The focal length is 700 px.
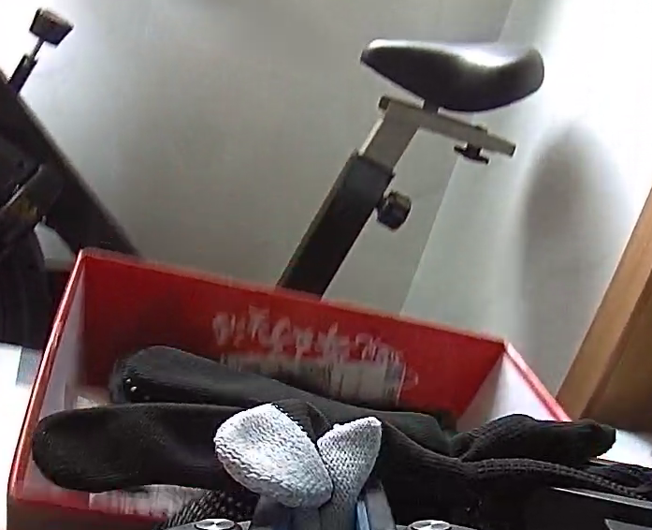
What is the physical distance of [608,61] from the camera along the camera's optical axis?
0.880 metres

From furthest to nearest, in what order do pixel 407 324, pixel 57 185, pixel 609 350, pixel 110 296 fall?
pixel 57 185
pixel 609 350
pixel 407 324
pixel 110 296

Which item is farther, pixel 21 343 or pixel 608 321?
pixel 21 343

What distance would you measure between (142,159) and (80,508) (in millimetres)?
1002

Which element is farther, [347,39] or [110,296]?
[347,39]

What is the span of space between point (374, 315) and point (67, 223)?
574 mm

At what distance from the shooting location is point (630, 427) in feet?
2.605

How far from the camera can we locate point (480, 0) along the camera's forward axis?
3.853 feet

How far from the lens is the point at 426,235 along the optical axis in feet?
4.362

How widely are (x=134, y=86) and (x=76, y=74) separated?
0.333 feet

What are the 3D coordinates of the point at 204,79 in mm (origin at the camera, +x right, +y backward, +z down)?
(-202, -1134, -313)

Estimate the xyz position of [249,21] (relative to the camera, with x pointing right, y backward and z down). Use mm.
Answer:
(-126, -1114, -407)

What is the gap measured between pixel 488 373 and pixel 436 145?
82.2 cm

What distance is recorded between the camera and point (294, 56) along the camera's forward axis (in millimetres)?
1151

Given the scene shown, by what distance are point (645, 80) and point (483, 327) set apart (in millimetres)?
457

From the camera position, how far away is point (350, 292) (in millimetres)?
1349

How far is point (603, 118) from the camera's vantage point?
0.874m

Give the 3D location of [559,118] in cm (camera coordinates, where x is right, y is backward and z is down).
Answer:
(34.1, -97.4, -21.9)

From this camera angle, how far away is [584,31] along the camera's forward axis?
3.116 ft

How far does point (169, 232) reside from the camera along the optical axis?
121.7cm

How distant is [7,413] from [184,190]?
30.89 inches

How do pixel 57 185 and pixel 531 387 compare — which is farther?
pixel 57 185

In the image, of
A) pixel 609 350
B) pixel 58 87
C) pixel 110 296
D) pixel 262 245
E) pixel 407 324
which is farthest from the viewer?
pixel 262 245
